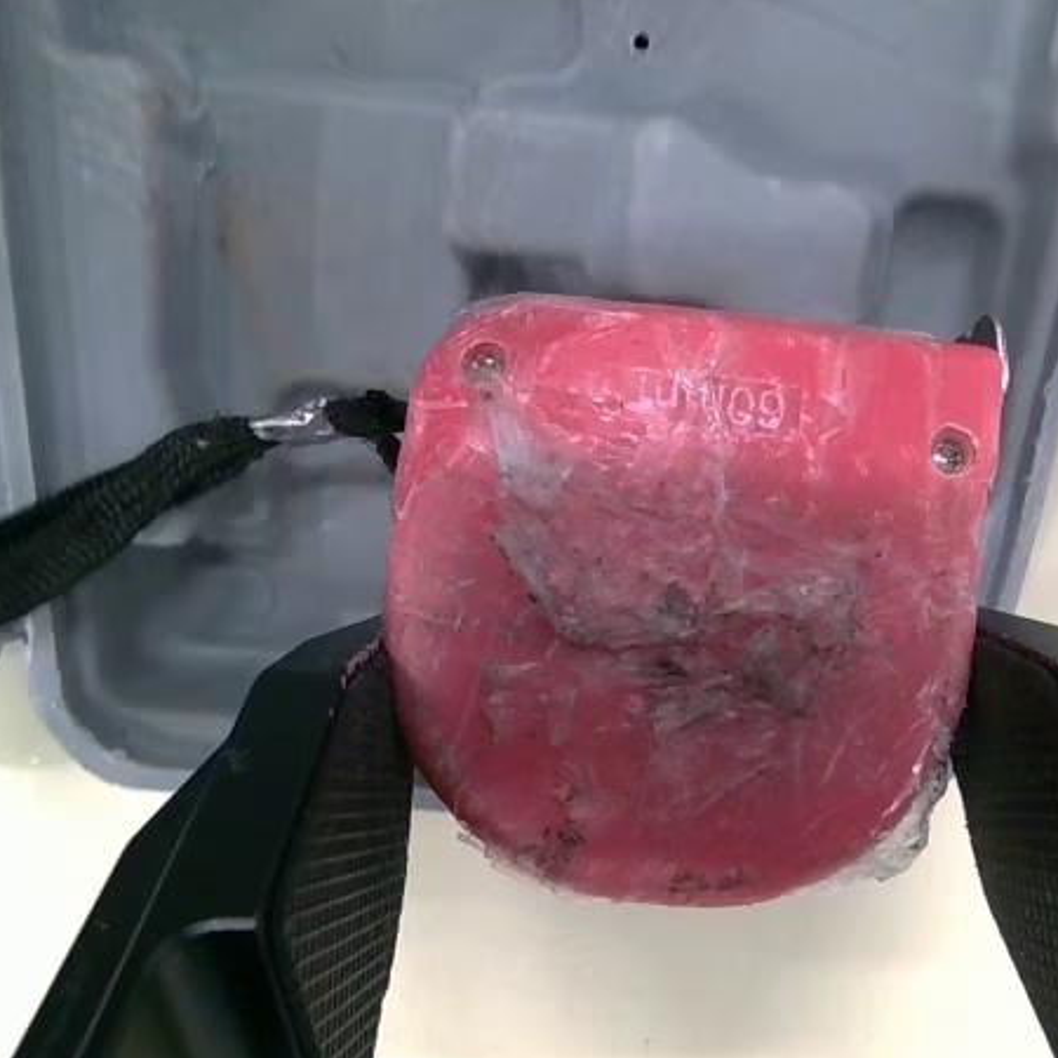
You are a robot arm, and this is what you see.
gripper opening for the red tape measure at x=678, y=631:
0.055 m
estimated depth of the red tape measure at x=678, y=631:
0.084 m
